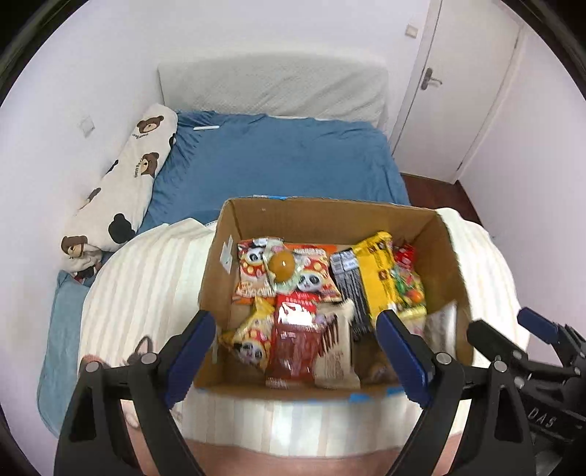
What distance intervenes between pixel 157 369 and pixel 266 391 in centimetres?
20.5

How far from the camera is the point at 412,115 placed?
3.775 feet

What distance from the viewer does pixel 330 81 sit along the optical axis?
1.157 m

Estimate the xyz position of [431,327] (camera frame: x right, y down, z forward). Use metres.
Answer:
(0.197, 0.111, 0.269)

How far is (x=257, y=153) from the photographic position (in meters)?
1.186

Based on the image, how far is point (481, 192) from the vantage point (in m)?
1.284

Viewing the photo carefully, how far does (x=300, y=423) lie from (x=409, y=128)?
65.43 inches

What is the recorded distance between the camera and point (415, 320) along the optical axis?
26.2 centimetres

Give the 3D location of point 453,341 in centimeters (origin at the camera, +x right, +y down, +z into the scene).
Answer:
(21.7, 12.5, 23.2)

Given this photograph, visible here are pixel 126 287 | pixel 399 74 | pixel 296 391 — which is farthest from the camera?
pixel 399 74

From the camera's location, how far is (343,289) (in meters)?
0.321

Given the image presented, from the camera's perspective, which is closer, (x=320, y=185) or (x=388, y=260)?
(x=388, y=260)

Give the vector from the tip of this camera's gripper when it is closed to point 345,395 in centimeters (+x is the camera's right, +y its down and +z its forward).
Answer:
(5.0, 10.9, 5.4)

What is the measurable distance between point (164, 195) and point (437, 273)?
1.139 meters

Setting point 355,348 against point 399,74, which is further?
point 399,74

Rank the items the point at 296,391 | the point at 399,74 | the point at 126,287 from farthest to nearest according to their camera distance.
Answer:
the point at 399,74 > the point at 126,287 > the point at 296,391

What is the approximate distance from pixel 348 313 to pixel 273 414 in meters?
0.181

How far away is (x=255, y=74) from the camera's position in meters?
1.143

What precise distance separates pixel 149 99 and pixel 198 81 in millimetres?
380

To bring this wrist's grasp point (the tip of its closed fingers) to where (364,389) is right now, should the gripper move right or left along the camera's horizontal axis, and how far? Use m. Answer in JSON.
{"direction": "right", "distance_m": 0.079}

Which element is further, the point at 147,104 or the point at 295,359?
the point at 147,104

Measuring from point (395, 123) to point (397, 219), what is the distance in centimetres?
131.7

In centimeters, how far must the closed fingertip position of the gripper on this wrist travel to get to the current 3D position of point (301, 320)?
17.2

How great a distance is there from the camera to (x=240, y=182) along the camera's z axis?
1.056 meters

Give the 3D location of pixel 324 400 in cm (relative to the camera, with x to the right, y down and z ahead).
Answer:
(2.9, 14.7, 18.4)

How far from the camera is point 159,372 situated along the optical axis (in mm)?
63

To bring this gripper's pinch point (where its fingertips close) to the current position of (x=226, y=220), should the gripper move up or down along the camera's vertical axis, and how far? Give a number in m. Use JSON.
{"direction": "up", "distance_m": 0.076}
